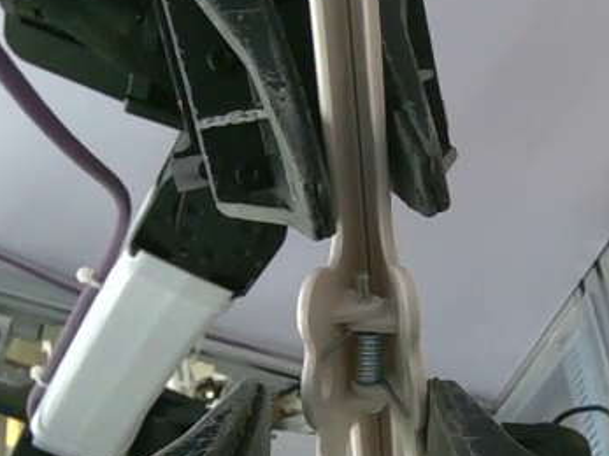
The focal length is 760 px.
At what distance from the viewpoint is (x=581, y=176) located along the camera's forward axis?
0.699 metres

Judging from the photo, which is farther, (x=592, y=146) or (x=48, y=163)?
(x=48, y=163)

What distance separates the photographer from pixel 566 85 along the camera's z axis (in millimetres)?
647

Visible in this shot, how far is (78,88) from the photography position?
68.8 centimetres

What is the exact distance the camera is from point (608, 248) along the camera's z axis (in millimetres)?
737

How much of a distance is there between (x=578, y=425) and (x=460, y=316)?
0.599 ft

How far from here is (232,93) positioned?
19.4 centimetres

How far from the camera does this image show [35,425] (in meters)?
0.454

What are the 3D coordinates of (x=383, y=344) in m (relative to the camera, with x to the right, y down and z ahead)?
(0.016, 0.023, 0.146)

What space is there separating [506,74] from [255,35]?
0.523 metres

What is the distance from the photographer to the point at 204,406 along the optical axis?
1.701 ft

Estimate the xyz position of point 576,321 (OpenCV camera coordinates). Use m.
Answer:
(0.281, 0.097, 0.756)

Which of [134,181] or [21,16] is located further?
[134,181]

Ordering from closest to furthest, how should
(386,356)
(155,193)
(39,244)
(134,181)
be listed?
(386,356), (155,193), (134,181), (39,244)

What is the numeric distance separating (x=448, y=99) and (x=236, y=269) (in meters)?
0.373

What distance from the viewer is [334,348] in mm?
143

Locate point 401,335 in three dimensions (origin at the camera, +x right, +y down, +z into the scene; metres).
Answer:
(0.018, 0.021, 0.142)

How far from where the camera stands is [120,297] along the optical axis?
38.3cm

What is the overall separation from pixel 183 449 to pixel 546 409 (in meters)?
0.730

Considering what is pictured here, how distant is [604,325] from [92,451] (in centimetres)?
47.8

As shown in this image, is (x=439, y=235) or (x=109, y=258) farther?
(x=439, y=235)

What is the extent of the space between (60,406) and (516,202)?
1.524 feet

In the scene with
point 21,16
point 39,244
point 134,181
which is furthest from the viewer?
point 39,244
